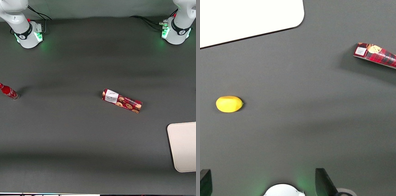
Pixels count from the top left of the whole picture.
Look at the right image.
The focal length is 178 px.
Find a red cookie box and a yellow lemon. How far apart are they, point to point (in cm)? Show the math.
Red cookie box: pixel (385, 58), depth ≈ 48.5 cm
Yellow lemon: pixel (228, 103), depth ≈ 56.2 cm
Difference in the image plane ≈ 46.7 cm
Depth difference = 56.2 - 48.5 = 7.7 cm
Total distance = √(difference in the image plane² + depth difference²) = √(46.7² + 7.7²) = 47.3 cm
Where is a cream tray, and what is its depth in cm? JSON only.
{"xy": [234, 21], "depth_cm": 50.2}
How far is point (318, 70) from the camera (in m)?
0.55
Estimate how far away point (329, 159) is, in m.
0.65
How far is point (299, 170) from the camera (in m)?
0.67
